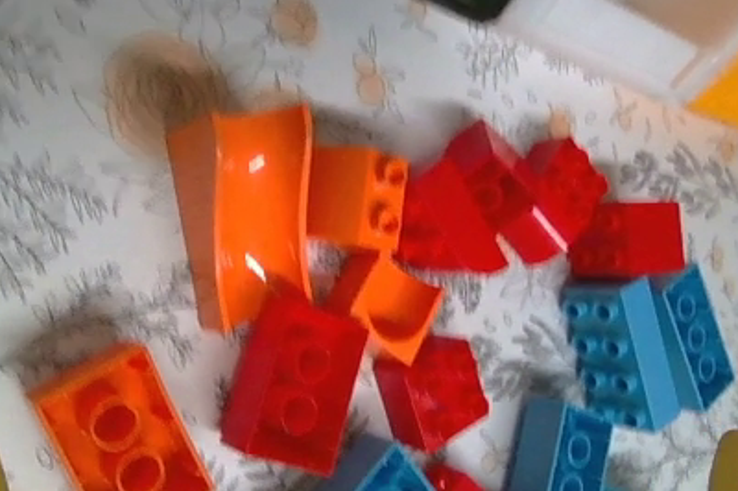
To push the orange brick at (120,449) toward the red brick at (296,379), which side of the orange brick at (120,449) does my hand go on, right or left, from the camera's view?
left
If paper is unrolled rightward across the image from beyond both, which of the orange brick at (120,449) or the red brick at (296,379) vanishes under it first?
the orange brick
